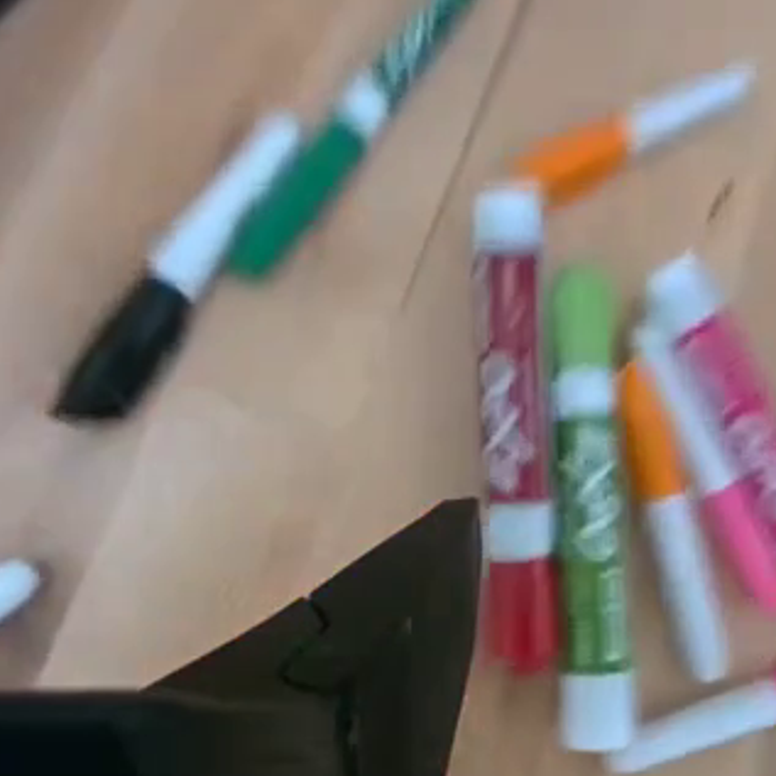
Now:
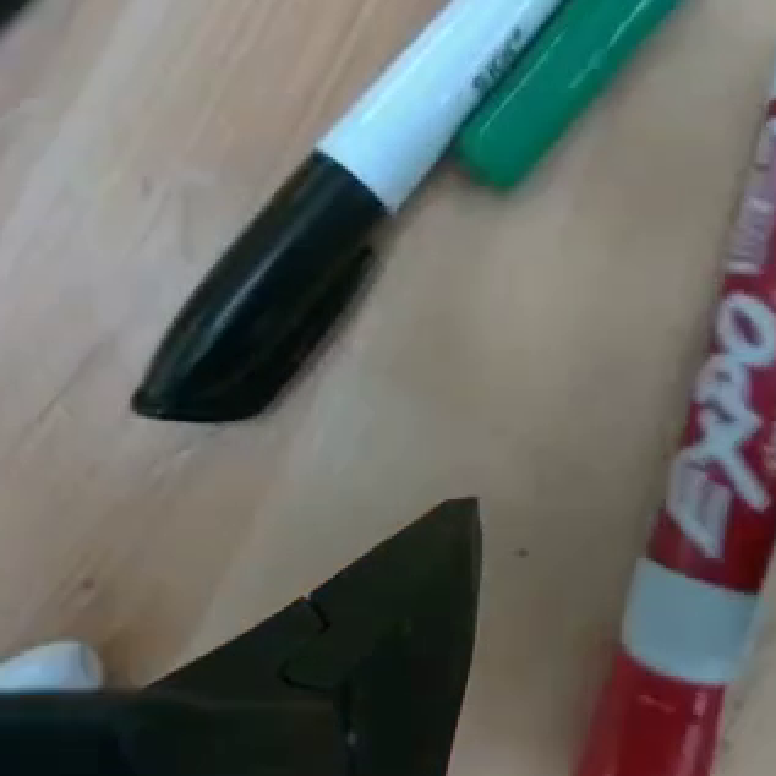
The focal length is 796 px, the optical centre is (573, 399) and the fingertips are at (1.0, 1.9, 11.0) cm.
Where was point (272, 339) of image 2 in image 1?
[131, 373]
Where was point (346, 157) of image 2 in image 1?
[163, 272]
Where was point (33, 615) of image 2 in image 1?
out of view
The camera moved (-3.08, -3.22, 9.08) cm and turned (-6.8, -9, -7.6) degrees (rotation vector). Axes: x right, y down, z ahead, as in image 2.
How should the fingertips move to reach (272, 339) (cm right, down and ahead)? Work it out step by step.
In image 1: (131, 373)
Lens distortion: small
Corrected for the turn = (131, 373) rotated by (6.8, 9, 7.6) degrees = (290, 235)
Shift in y = 235 - 339 = -104 px
Pixels from centre = 235 - 399 = -164 px
Depth = (focal length · move down - pixels from centre · move ahead) / shift = (796 · (-3.22) - (-164) · 9.08) / (-104) = (-2563.12 - (-1489.12)) / (-104) = -1074 / (-104) = 10.3 cm
Right of the camera = (x - centre x) · depth / focal length = (272 - 573) · 10.3 / 796 = -3.9 cm
Down from the camera = (y - centre y) · depth / focal length = (339 - 399) · 10.3 / 796 = -0.8 cm
Offset = (right, down, depth) - fingertips = (-3.9, -0.8, 10.3) - (1.0, 1.9, 11.0) = (-4.9, -2.7, -0.7) cm
Between the fingers? no
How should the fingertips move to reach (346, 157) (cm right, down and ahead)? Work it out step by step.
In image 1: (163, 272)
Lens distortion: small, but there's too little parallax to triangulate reliably
Depth by eye ≈ 10.0 cm
Right of the camera = (x - centre x) · depth / focal length = (346 - 573) · 10.0 / 796 = -2.9 cm
Down from the camera = (y - centre y) · depth / focal length = (157 - 399) · 10.0 / 796 = -3.0 cm
Offset = (right, down, depth) - fingertips = (-2.9, -3.0, 10.0) - (1.0, 1.9, 11.0) = (-3.9, -4.9, -1.0) cm
Between the fingers? no
